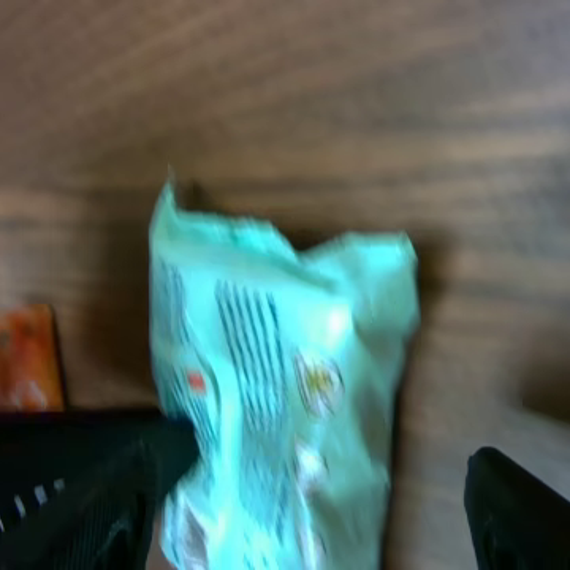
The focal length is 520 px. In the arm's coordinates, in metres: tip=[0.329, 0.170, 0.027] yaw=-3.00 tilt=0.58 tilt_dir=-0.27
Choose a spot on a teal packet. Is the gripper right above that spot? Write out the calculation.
Teal packet: at (282, 323)
Where the gripper would land: (340, 447)
Gap right in the picture ≈ -0.013 m
Gap up in the picture ≈ 0.025 m
Picture right, in the arm's axes = (cos(yaw), sin(yaw)) = (cos(-3.00), sin(-3.00)) = (-0.990, -0.141)
Picture up, in the arm's axes = (-sin(yaw), cos(yaw)) = (0.141, -0.990)
Move = gap right × picture right + gap up × picture up = -0.013 × (-0.990, -0.141) + 0.025 × (0.141, -0.990) = (0.016, -0.023) m
Goal = tip + move = (0.329, 0.170) + (0.016, -0.023) = (0.345, 0.147) m
Distance to move = √(0.016² + (-0.023)²) = 0.028 m
Lined up (within 0.02 m)? 0.028 ≥ 0.02, so no
